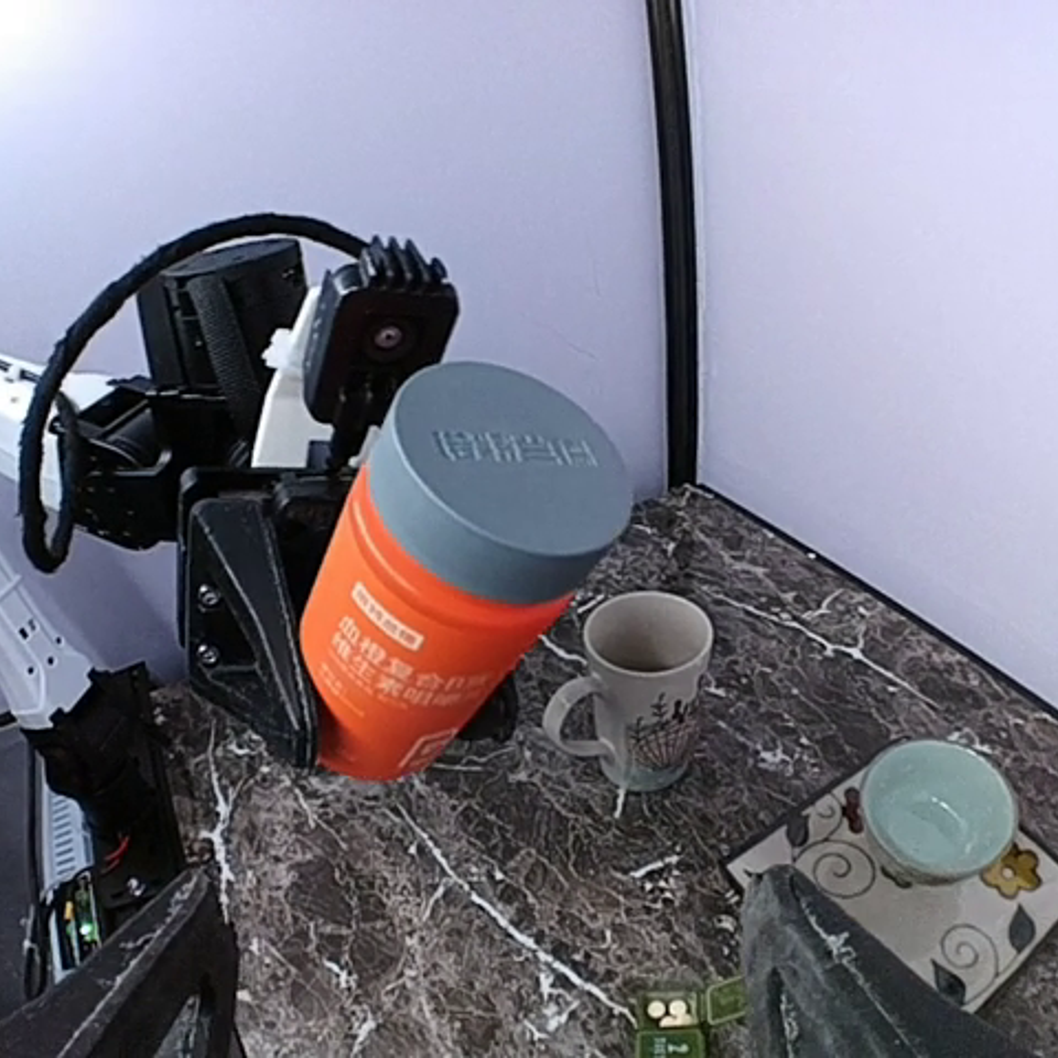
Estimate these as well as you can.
> Can you estimate how long the orange bottle is?
3.7 inches or so.
> Compared to 1 inch, is the orange bottle wider? (Y/N)
Y.
> Estimate the camera's range to the bowl.
The depth is 17.8 inches.
> Determine the distance from the bowl at pixel <940, 810> to the orange bottle at pixel <490, 497>.
Around 19.7 inches.
